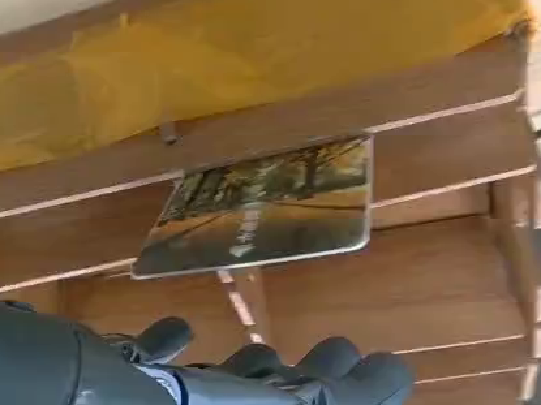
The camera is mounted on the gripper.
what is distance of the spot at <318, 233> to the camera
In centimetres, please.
~11.8 centimetres.

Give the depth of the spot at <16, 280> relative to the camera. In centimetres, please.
~19.5 centimetres.

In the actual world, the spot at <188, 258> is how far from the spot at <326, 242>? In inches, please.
~1.2 inches.

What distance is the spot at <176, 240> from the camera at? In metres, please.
~0.132 metres.

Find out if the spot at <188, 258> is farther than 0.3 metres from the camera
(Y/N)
N.

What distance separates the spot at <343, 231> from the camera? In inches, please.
~4.6 inches.

